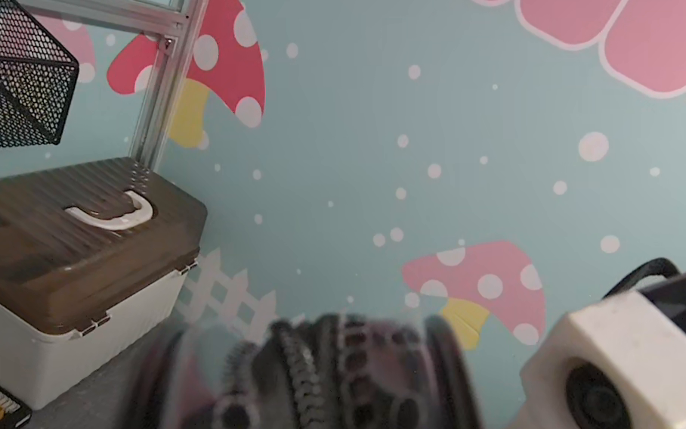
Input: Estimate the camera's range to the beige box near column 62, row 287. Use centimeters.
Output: 54.7 centimeters
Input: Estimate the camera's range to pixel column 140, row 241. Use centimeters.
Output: 66.0 centimeters
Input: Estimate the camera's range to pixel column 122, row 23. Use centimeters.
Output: 69.1 centimeters
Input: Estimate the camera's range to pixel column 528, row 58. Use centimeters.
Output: 64.0 centimeters
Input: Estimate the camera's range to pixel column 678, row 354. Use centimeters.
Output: 10.4 centimeters
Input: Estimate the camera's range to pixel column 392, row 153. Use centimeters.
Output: 71.5 centimeters
